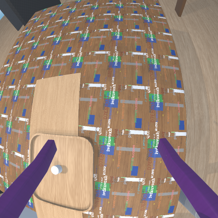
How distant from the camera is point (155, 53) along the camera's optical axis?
0.47 m

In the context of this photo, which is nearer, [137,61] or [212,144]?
[137,61]

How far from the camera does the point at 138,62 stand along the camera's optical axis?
0.46m

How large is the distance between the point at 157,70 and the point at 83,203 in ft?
1.89

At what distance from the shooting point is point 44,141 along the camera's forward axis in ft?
1.36

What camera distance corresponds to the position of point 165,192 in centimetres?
32.9

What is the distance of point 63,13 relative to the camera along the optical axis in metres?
0.64

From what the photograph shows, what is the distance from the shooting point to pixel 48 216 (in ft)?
1.09

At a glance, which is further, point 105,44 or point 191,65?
point 191,65

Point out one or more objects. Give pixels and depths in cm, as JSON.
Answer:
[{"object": "cylinder", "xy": [56, 169], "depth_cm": 35.7}, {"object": "tray", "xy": [72, 175], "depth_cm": 37.4}]

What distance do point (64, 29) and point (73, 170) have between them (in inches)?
28.43

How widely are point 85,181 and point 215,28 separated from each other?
2.88 metres

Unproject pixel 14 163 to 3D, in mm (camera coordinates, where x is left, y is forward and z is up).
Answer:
(436, 407, -252)

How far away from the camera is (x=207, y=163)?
0.87 m

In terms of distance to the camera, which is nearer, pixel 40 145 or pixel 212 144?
pixel 40 145

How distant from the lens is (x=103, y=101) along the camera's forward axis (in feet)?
1.43

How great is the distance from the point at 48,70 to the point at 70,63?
0.12m

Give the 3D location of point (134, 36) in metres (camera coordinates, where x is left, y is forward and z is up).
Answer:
(-0.120, 0.505, 0.341)
